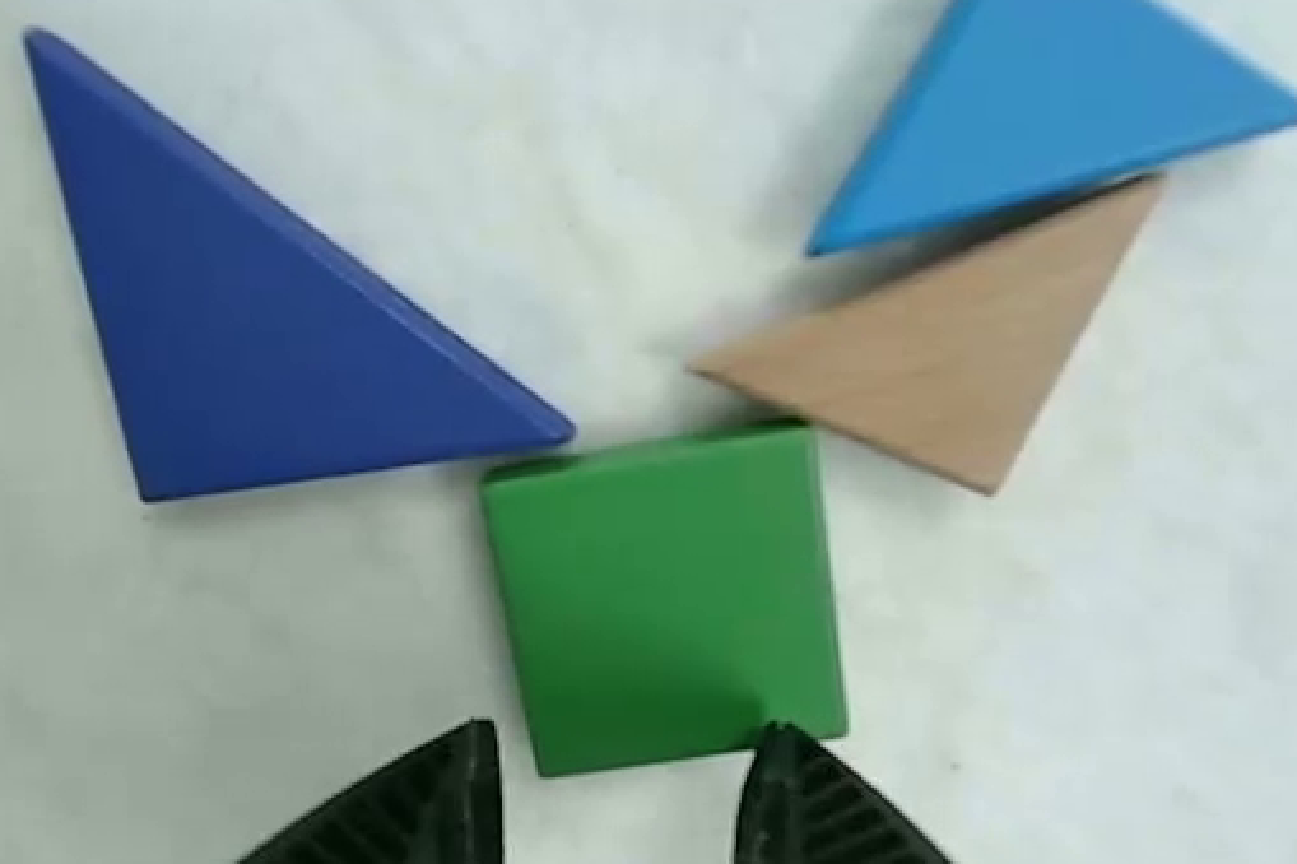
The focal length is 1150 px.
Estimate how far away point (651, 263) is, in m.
0.120
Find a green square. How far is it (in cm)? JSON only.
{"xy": [661, 595], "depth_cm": 12.2}
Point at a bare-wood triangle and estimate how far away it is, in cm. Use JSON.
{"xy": [956, 345], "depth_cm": 11.2}
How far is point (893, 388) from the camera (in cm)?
11.4
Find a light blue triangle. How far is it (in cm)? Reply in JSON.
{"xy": [1043, 90], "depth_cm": 10.3}
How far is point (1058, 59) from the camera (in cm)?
10.3
